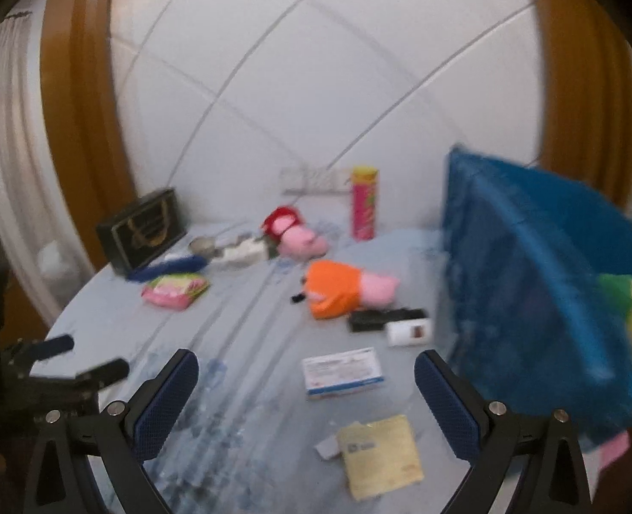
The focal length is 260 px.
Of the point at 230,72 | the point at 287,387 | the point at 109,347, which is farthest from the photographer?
the point at 230,72

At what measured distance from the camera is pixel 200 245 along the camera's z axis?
2.276ft

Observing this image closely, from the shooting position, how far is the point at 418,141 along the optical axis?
679 millimetres

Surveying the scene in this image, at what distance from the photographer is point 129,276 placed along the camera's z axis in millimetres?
646

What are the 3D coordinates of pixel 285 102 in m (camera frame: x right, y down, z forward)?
(-0.085, -0.456, 0.676)

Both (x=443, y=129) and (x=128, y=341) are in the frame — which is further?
(x=443, y=129)

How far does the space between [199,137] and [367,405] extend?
886 millimetres

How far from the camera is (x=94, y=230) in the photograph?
0.85 m

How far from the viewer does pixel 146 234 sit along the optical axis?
681 millimetres

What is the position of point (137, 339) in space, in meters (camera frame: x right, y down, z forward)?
(-0.392, 0.176, 0.461)

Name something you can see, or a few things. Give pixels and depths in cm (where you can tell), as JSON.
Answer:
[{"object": "basket", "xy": [534, 281]}, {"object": "yellow leaflet", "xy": [381, 459], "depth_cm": 25.8}]

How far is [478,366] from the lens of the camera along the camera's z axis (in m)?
0.25

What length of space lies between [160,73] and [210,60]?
203 millimetres

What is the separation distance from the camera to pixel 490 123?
1.943 feet

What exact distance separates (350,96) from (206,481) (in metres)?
0.90

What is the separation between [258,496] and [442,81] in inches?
38.49

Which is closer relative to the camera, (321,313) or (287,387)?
(287,387)

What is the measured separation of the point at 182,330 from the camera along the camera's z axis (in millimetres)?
488
